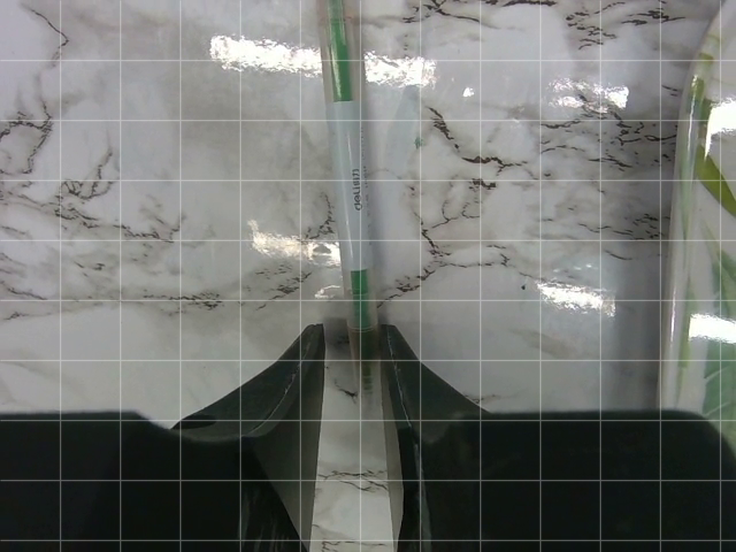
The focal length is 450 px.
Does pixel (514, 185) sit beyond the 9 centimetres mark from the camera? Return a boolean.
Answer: True
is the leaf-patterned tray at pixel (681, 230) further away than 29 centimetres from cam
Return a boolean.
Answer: False
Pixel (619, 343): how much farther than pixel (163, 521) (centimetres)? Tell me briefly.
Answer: Approximately 9.4 centimetres.
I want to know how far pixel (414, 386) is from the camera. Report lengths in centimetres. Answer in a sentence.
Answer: Its depth is about 9.3 centimetres.
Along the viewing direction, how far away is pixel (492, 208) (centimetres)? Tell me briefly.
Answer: About 13.3 centimetres from the camera.
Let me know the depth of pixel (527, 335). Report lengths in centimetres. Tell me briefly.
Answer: Roughly 14.3 centimetres.
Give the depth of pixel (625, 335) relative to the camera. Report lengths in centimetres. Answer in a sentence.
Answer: The depth is 13.7 centimetres.
